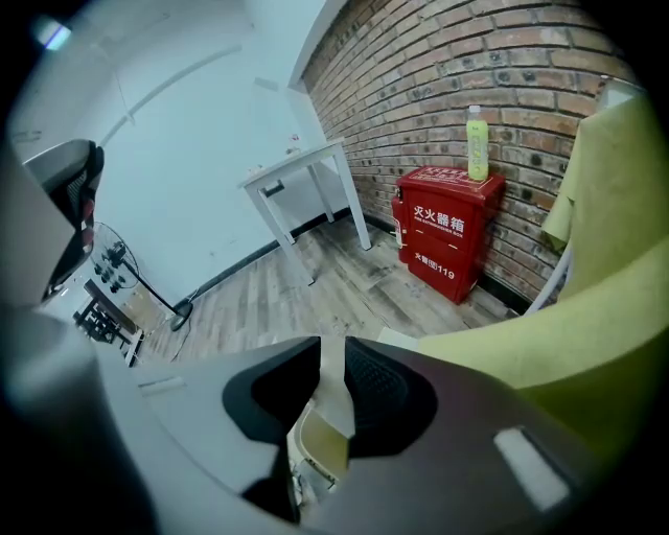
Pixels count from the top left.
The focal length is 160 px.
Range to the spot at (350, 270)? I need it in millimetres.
Close to 1043 millimetres.
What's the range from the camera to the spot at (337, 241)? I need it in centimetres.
That's 136.8 centimetres.
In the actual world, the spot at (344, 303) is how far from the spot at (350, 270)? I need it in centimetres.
Estimated: 26.0 centimetres.
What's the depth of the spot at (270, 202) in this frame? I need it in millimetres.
Depth: 1449 millimetres.
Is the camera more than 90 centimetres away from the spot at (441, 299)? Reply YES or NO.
NO
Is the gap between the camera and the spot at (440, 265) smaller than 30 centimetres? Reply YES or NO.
NO
